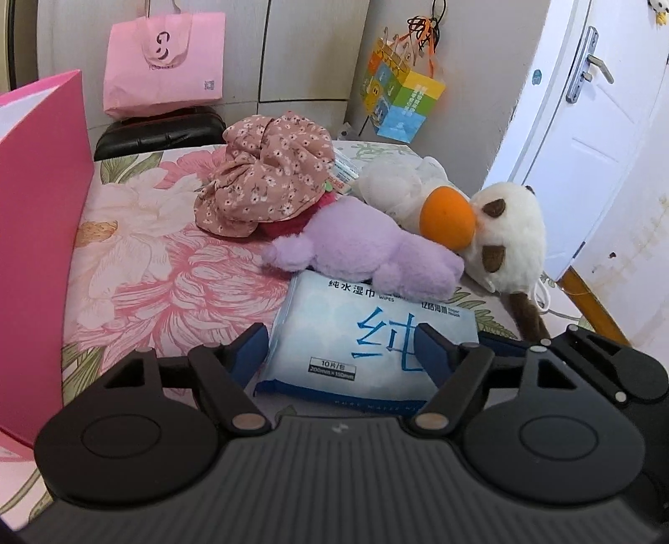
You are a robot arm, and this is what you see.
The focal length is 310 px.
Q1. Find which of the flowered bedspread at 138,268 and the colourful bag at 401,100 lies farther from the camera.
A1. The colourful bag

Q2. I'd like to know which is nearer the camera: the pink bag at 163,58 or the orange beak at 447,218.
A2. The orange beak

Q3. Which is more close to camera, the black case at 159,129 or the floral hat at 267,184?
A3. The floral hat

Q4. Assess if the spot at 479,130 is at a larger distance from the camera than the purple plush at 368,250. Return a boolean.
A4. True

